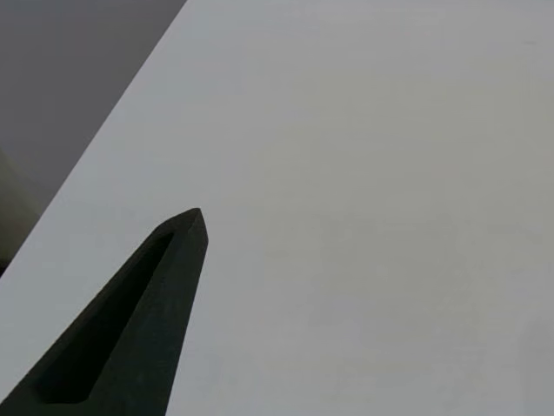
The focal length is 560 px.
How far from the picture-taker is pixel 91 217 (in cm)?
40.9

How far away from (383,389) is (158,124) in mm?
295

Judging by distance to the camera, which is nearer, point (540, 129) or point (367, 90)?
point (540, 129)

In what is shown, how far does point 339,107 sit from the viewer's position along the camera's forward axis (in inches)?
19.15

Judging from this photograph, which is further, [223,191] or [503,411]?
[223,191]

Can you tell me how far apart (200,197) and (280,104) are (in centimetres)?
12.6

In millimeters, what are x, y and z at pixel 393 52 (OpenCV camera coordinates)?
(115, -152, 550)

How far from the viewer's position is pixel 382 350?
1.006 feet

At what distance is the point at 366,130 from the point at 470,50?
0.567ft

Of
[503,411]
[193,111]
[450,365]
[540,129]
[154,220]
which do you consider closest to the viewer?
[503,411]

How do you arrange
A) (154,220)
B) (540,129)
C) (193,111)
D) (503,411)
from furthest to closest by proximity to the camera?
(193,111)
(540,129)
(154,220)
(503,411)

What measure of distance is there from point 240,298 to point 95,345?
25.7 cm

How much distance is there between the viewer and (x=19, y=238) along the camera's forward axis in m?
1.280

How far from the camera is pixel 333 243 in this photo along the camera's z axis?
370 mm

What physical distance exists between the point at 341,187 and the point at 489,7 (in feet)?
1.151

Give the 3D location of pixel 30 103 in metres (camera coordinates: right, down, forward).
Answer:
(-0.370, -0.158, 0.957)

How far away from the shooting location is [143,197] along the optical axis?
1.379 feet

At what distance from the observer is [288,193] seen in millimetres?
411

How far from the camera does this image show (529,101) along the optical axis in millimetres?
475

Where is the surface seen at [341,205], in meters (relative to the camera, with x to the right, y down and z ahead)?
(0.046, -0.002, 0.397)

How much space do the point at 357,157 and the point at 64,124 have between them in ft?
2.202

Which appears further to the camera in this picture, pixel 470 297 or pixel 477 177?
pixel 477 177

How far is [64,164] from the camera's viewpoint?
104.3cm
